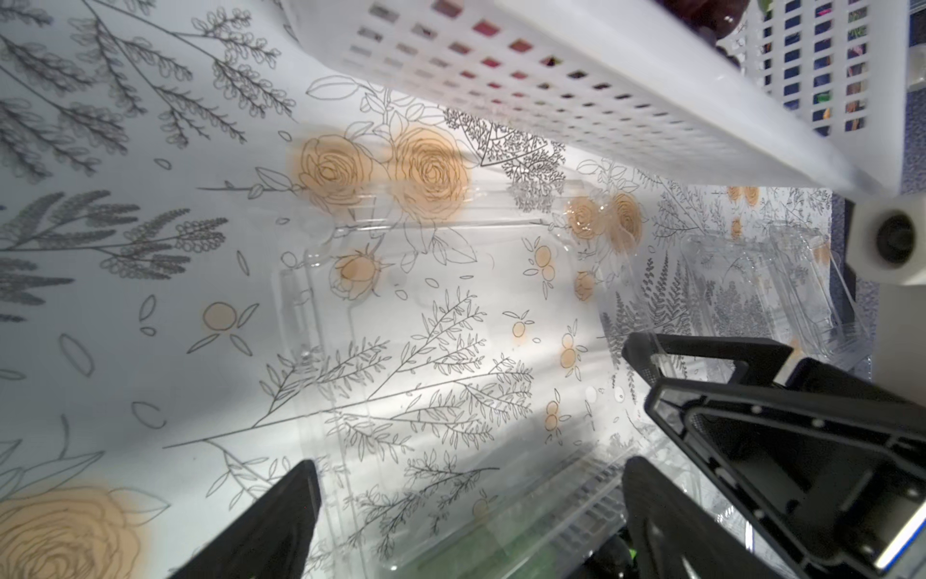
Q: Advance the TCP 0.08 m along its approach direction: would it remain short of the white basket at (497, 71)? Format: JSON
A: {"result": false}
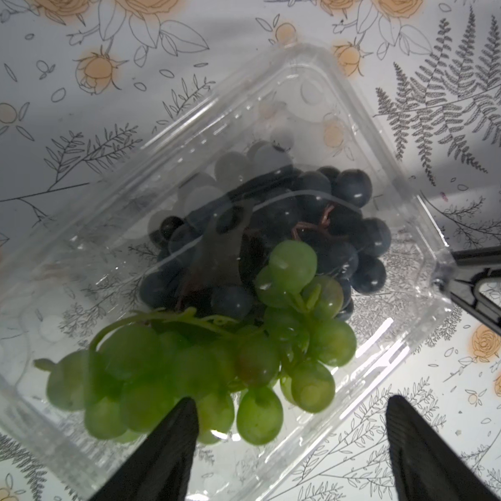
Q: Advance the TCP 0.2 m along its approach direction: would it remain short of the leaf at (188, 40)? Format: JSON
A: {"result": false}
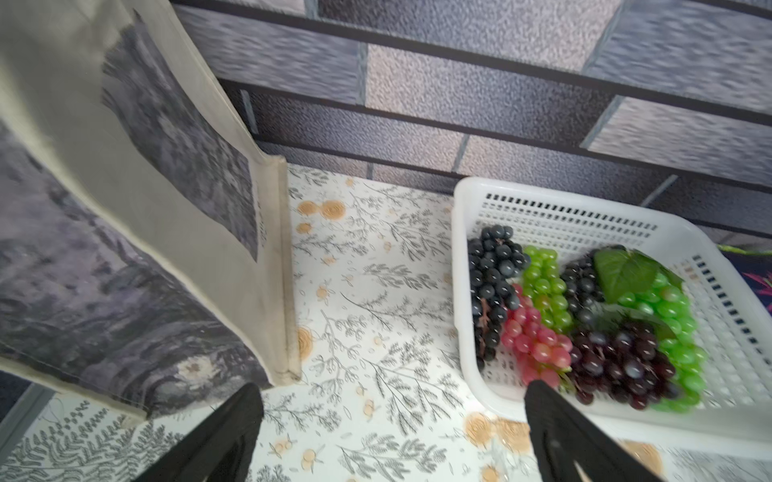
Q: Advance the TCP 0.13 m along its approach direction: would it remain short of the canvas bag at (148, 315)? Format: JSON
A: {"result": false}
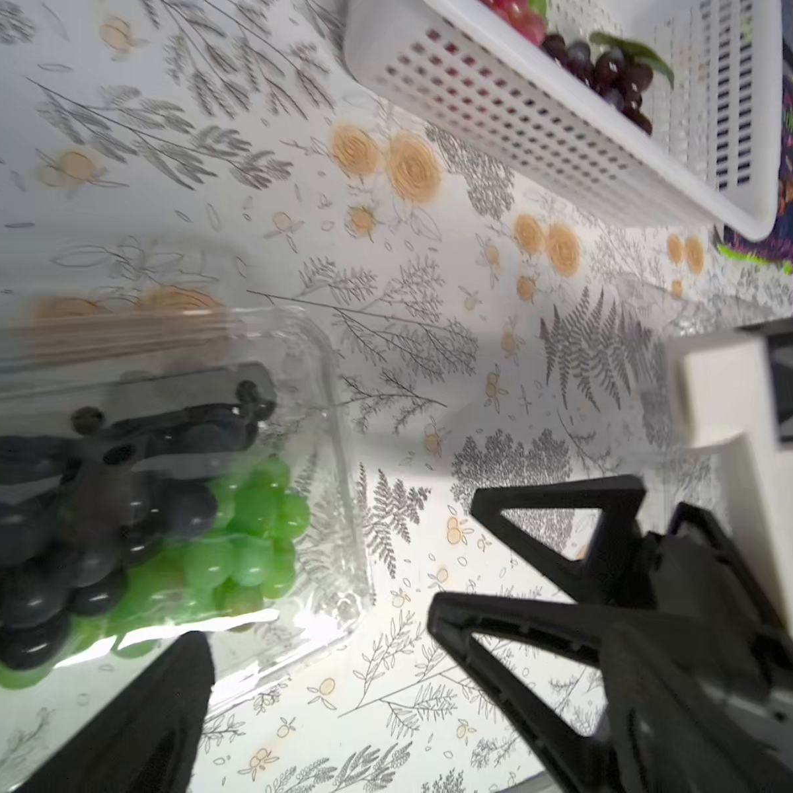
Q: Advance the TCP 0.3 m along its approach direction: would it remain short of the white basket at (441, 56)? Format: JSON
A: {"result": false}
